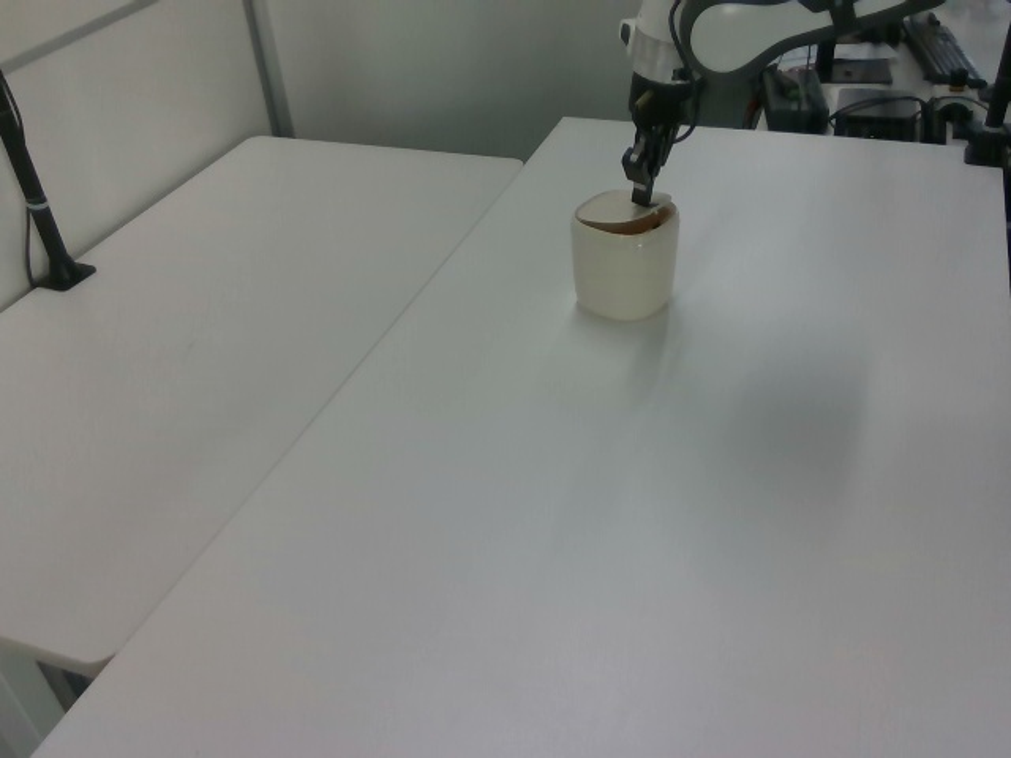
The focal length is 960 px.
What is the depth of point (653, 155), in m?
1.182
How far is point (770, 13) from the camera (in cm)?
91.7
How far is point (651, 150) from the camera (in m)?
1.168
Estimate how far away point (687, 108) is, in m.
1.139
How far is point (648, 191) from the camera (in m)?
1.230
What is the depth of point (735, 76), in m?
0.969
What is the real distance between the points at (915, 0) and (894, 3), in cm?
1.7
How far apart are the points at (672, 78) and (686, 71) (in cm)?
1.7
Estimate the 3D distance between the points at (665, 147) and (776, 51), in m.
0.267
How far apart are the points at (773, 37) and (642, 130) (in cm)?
24.2
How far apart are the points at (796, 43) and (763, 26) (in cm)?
3.6
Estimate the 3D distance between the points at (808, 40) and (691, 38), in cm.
11.2
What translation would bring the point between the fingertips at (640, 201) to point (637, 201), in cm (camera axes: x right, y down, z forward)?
-0.6, 0.2, -1.3
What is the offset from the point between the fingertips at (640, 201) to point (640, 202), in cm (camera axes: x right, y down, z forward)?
-0.2, 0.5, -1.4
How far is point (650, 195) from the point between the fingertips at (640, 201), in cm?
1.6
